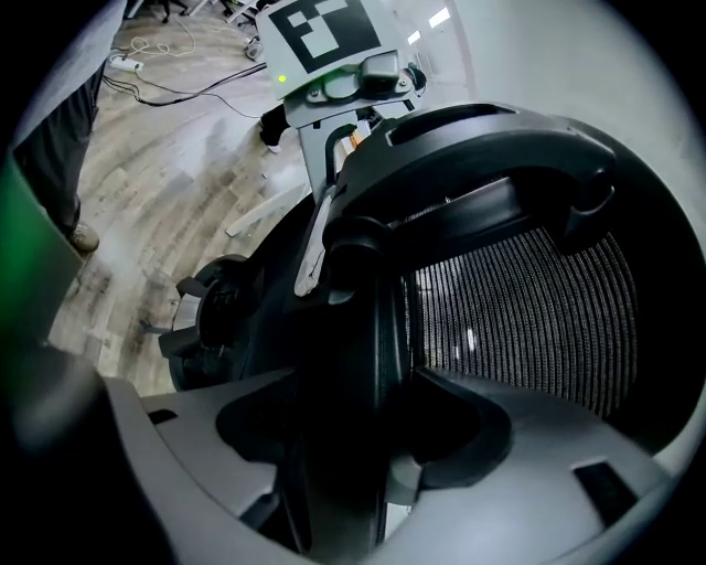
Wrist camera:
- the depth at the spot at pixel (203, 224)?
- Roughly 965 millimeters.
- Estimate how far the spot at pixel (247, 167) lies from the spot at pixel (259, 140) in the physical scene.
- Just about 533 millimeters.
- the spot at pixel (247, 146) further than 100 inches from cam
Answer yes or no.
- No
